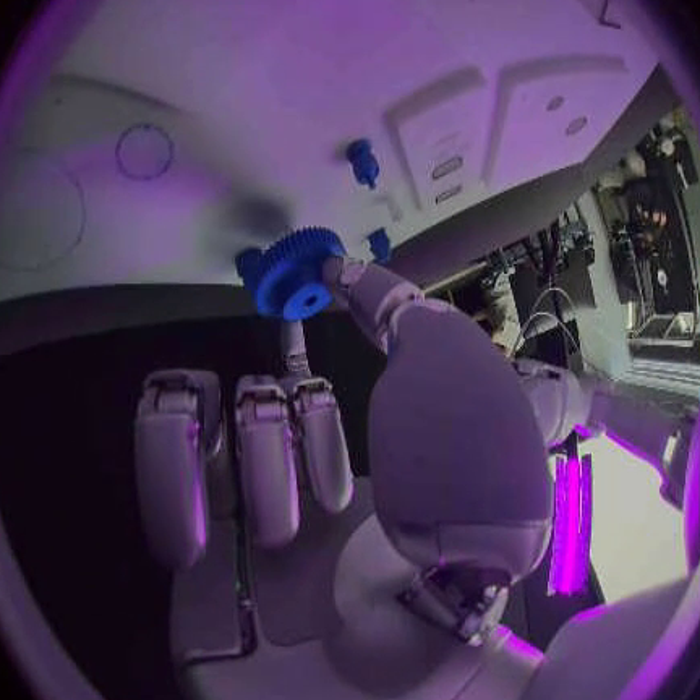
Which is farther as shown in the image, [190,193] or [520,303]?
[520,303]

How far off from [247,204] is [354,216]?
0.287 feet

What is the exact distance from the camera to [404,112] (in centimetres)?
8.1

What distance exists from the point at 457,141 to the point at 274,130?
0.347 feet

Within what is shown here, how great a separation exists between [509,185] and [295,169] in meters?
0.222

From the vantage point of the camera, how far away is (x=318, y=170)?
0.106 metres

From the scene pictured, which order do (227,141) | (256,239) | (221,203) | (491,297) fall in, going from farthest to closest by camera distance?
1. (491,297)
2. (256,239)
3. (221,203)
4. (227,141)

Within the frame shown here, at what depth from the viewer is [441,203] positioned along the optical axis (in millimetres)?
180

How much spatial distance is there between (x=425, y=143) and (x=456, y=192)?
0.079 metres

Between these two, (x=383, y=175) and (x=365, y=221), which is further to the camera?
(x=365, y=221)

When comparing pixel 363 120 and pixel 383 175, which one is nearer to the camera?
pixel 363 120

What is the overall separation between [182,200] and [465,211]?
0.880ft

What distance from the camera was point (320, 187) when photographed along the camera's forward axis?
11.9 centimetres

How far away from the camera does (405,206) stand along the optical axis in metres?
0.174

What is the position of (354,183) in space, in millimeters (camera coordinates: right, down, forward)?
(2, -87, 128)

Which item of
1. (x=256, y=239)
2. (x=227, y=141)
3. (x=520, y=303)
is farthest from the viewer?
(x=520, y=303)

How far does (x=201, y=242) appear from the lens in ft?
0.367

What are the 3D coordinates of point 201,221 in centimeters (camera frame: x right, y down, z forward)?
(-8.2, -5.7, 9.7)

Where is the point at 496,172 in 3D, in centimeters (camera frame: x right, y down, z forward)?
(12.9, -12.7, 14.3)

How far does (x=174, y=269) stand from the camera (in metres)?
0.117

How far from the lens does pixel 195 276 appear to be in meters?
0.138

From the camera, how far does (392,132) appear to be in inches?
3.67

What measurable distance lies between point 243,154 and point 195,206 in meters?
0.035
